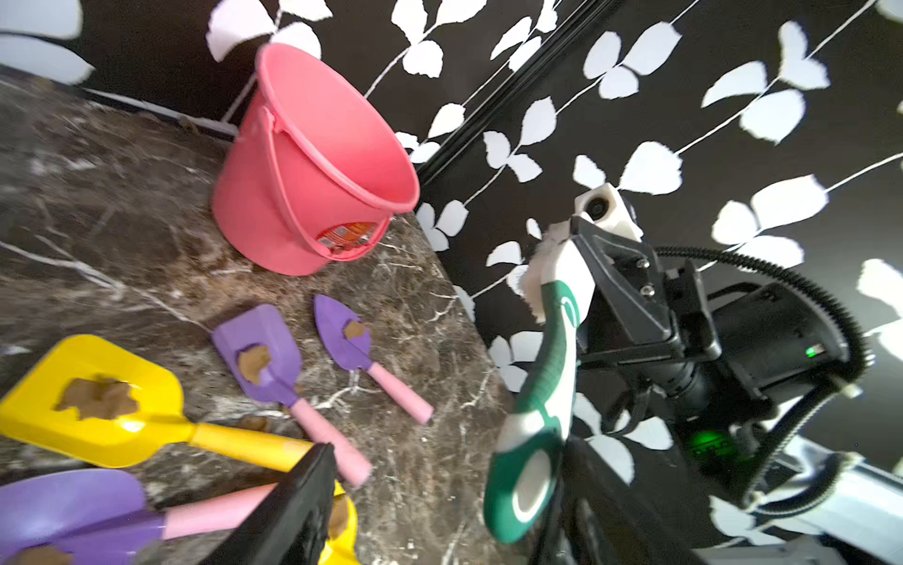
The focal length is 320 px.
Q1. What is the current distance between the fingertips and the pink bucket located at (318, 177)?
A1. 268 mm

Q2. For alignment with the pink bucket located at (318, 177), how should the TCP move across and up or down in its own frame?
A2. 117 mm to the left and 30 mm up

